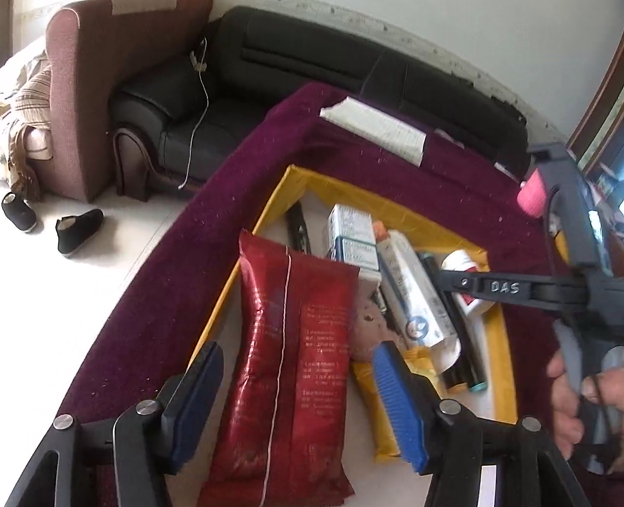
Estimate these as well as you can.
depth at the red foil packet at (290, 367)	14.7 cm.
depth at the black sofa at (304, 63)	121.6 cm.
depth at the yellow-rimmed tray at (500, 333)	21.8 cm.
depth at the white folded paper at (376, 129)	49.7 cm.
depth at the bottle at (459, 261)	25.3 cm.
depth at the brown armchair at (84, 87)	69.6 cm.
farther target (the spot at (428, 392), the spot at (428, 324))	The spot at (428, 324).
